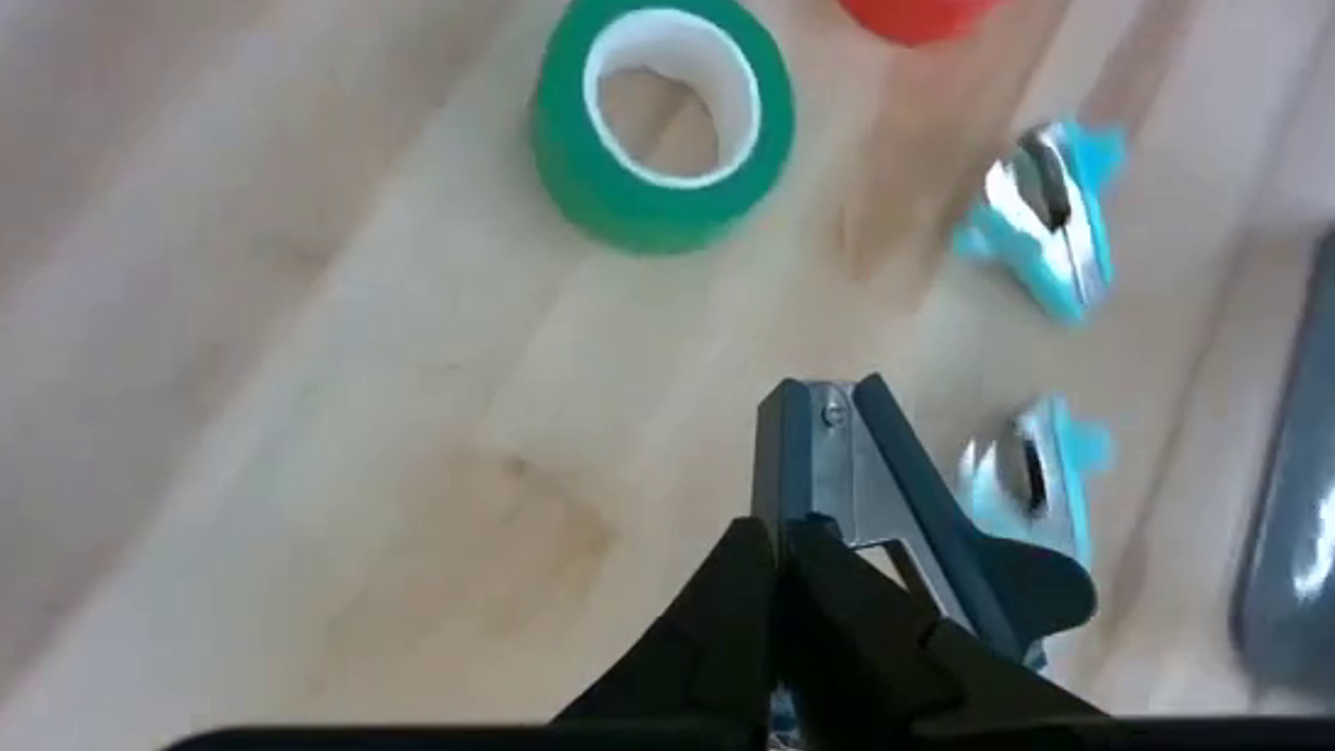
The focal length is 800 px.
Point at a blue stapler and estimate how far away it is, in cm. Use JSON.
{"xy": [1030, 231], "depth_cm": 22.6}
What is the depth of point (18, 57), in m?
0.167
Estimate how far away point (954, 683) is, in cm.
6.3
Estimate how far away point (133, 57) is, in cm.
17.3
